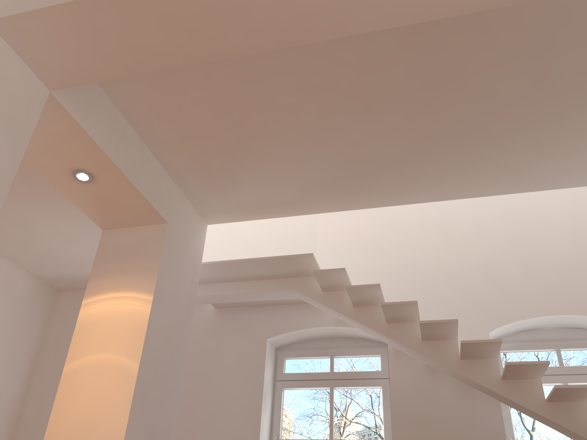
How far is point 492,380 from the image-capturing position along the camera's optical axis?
4143 mm

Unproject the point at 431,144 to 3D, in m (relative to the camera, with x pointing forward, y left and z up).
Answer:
(3.86, -1.05, 0.57)

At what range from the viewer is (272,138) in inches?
153

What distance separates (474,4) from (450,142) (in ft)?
5.04

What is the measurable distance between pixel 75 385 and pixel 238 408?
2.00 metres

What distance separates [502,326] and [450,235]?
1.13 metres

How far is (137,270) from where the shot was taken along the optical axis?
4.08m

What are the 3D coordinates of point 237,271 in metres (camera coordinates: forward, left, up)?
(5.05, 0.56, -0.52)

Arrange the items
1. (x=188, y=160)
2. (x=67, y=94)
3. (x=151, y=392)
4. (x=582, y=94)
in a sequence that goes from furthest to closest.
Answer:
1. (x=188, y=160)
2. (x=151, y=392)
3. (x=582, y=94)
4. (x=67, y=94)

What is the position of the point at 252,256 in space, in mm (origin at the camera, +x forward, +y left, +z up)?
(6171, 498, -449)

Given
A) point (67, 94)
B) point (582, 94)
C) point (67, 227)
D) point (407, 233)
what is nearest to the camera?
point (67, 94)

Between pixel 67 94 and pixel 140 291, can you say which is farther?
pixel 140 291

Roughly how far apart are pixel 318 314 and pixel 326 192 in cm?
168

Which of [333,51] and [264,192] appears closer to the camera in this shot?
[333,51]

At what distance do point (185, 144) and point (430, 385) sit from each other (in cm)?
320

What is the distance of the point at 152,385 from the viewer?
3785mm

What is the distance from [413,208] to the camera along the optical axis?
5.95 meters

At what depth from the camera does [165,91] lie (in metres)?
3.52

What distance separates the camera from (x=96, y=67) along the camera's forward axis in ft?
9.30

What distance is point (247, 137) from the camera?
3888 millimetres

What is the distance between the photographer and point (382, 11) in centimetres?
245

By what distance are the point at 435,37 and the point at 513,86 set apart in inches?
27.6

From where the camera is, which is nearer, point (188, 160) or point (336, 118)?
point (336, 118)
